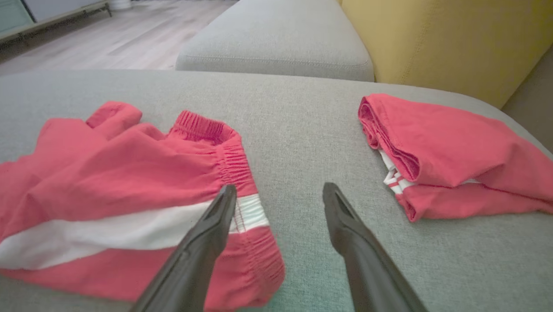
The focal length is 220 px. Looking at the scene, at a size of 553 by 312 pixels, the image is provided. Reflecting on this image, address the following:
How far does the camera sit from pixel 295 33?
641 mm

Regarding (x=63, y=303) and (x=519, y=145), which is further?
(x=519, y=145)

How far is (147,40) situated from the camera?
5.851 feet

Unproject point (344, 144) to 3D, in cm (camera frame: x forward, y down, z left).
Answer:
(24.3, -1.3, -7.6)

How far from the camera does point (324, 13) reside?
84.9 cm

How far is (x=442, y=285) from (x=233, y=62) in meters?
0.596

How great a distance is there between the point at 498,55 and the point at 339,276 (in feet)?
1.962

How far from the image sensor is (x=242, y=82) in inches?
14.28

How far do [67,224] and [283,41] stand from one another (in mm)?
610

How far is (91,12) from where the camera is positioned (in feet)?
8.257

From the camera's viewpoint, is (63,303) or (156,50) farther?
(156,50)

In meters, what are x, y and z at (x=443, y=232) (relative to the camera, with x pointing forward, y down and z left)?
(0.171, 0.063, -0.139)

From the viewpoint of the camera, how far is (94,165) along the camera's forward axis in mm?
113

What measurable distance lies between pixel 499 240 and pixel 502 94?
537 mm

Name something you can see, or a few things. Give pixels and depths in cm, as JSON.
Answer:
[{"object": "garment", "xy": [104, 173], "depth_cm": 11.5}, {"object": "yellow cushion", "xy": [434, 32], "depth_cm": 45.2}]

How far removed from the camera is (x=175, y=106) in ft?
0.953

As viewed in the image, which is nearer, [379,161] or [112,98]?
[379,161]

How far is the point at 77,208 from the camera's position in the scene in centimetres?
11.7
